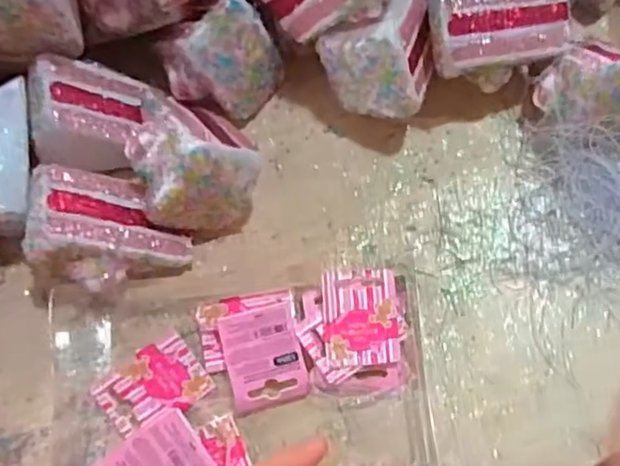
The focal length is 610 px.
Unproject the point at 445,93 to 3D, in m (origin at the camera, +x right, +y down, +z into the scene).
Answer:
(0.097, -0.097, 0.430)

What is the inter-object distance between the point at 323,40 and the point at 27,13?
15.8 cm

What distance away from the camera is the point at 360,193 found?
41.5 cm

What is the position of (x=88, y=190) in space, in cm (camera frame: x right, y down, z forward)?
(-12.2, -2.2, 38.0)

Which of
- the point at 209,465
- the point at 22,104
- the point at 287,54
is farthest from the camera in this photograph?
the point at 287,54

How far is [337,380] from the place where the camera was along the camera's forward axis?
0.36 m

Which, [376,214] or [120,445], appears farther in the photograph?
[376,214]

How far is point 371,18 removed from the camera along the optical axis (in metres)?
0.39

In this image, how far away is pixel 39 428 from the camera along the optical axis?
1.262 ft

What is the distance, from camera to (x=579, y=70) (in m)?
0.37

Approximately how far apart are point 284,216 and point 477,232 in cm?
12.9

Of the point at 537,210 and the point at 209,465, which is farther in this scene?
the point at 537,210

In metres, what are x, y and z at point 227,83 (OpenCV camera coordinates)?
(-0.047, -0.091, 0.404)

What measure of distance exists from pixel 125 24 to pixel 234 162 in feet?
0.37

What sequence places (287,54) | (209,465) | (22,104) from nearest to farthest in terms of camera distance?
(209,465) → (22,104) → (287,54)

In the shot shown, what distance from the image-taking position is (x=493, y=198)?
0.41 meters

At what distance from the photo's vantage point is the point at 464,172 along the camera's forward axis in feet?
1.36

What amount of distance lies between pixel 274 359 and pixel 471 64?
0.22m

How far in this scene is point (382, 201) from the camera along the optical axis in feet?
1.35

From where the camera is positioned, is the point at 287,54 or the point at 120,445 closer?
the point at 120,445

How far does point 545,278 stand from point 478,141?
4.19 inches

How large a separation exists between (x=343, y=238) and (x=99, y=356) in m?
0.17

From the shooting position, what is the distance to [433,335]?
0.38 m
